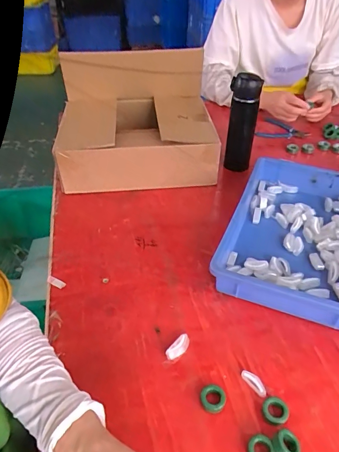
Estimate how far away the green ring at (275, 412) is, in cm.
43.6
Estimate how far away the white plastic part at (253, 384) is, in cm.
46.0
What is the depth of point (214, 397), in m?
0.443
